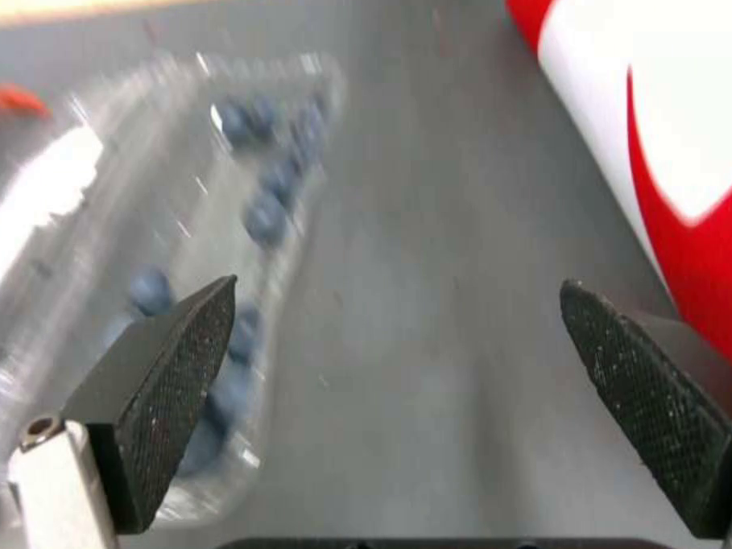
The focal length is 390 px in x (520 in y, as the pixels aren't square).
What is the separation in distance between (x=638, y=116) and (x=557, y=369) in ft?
0.291

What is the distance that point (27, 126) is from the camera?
1.049 ft

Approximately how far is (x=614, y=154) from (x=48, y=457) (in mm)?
224

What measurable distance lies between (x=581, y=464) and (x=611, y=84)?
0.428 feet

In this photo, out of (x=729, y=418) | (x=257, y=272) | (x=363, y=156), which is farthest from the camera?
(x=363, y=156)

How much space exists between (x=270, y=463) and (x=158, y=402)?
94 mm

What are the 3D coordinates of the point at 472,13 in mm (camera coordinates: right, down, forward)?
(92, -170, 336)

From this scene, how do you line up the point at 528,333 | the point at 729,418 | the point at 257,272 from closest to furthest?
1. the point at 729,418
2. the point at 528,333
3. the point at 257,272

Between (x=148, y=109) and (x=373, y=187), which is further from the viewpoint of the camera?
(x=148, y=109)

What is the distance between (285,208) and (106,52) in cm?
28.7

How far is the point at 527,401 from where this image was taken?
0.160 metres

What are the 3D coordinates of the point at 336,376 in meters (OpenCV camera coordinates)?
(-0.014, 0.035, 0.177)

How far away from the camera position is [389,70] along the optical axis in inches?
12.02

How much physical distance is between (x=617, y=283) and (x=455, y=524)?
11.6cm

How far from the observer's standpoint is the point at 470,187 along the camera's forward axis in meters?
0.228

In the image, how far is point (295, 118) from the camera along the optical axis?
28.3cm

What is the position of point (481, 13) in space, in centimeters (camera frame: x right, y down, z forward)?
(10.0, -17.0, 33.5)

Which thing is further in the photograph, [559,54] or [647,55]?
[559,54]

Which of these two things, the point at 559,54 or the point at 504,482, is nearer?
the point at 504,482

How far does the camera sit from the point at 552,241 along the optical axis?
0.659ft

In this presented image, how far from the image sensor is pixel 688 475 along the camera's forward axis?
0.075 m

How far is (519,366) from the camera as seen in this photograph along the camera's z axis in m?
0.168

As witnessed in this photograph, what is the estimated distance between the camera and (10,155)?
0.301 meters
